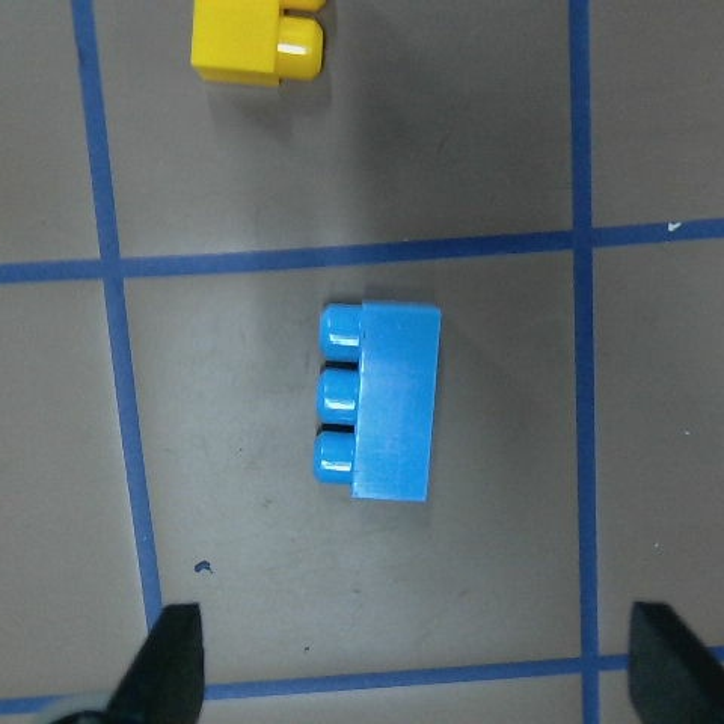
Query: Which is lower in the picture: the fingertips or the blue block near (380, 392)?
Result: the fingertips
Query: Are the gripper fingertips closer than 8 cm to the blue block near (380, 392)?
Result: no
